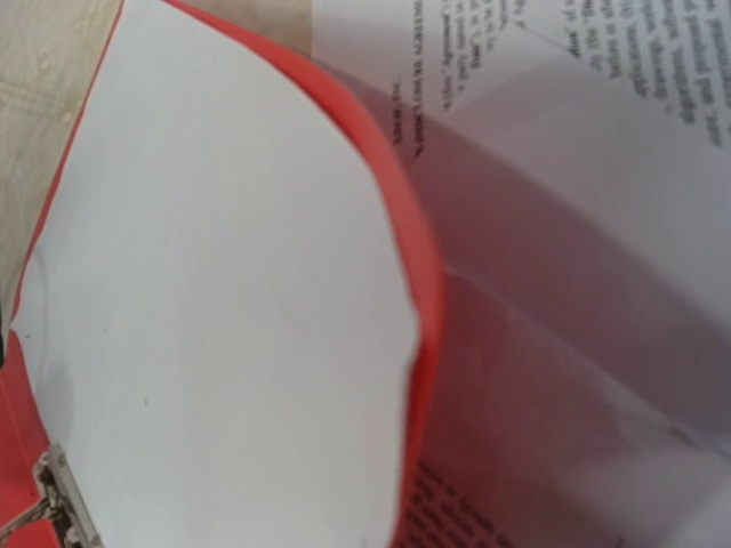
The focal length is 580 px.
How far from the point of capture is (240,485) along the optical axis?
0.529 feet

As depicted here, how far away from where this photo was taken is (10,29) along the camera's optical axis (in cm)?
50.6

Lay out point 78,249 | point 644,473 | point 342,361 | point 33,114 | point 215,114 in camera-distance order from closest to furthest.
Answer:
point 644,473 → point 342,361 → point 215,114 → point 78,249 → point 33,114

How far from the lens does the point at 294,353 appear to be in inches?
6.09

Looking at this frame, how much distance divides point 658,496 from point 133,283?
20.4 centimetres

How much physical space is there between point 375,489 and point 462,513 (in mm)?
22

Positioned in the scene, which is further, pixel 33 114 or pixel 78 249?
pixel 33 114

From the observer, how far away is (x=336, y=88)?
0.167 m

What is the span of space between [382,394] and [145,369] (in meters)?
0.115

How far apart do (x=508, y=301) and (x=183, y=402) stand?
0.117 metres

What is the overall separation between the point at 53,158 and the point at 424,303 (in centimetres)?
30.1

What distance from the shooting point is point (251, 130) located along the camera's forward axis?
18.5 centimetres

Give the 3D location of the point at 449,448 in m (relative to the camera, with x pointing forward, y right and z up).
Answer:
(0.126, 0.020, -0.039)

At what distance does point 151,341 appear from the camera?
0.211 m

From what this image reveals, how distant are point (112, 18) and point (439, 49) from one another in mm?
249

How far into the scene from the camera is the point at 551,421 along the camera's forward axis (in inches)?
4.53

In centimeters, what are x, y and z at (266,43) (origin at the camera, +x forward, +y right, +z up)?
(19.7, -3.3, 8.1)

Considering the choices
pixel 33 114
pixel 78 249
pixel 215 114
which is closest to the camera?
pixel 215 114

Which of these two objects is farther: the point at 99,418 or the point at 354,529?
the point at 99,418

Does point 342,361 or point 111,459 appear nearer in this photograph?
point 342,361

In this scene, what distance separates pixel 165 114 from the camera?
23.7 centimetres

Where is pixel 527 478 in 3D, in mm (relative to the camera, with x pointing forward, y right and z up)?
(116, 35, -43)

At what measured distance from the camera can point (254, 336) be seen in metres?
0.167
